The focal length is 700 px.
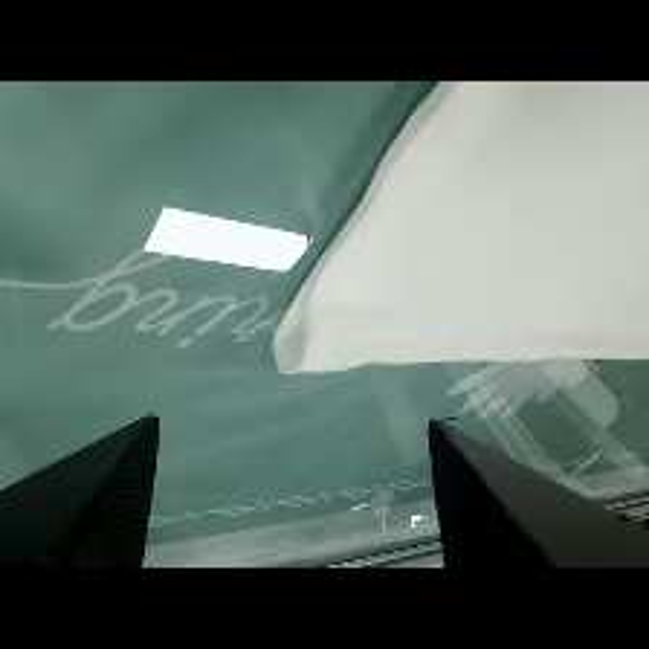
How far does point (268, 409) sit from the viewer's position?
0.26 m

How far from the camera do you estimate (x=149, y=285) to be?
0.18 meters

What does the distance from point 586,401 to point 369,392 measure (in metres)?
0.17

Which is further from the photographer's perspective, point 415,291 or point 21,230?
point 415,291

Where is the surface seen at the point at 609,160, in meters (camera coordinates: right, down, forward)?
(0.102, -0.058, 0.231)

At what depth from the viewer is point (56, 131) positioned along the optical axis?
0.14 m

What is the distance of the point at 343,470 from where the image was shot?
0.32 metres

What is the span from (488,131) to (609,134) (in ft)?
0.18

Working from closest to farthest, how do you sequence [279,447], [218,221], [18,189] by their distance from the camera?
[18,189] < [218,221] < [279,447]

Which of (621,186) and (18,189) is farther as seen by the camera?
(621,186)

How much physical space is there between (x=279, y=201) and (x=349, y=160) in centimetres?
2.1

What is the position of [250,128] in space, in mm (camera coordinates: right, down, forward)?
(-12, -48, 160)

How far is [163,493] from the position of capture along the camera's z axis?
27.1 centimetres

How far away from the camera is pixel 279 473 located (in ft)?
0.98

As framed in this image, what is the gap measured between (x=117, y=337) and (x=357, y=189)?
0.08 metres

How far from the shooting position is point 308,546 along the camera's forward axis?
37.8 centimetres

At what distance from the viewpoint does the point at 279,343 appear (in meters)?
0.23

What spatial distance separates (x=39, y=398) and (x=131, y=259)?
2.20 inches

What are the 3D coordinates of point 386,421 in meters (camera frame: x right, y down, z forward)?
(0.037, 0.038, 0.304)

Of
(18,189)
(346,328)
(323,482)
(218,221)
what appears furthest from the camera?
(323,482)

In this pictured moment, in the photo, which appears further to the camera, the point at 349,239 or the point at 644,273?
the point at 644,273

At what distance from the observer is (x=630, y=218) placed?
0.869ft

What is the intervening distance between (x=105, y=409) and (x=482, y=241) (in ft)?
0.43
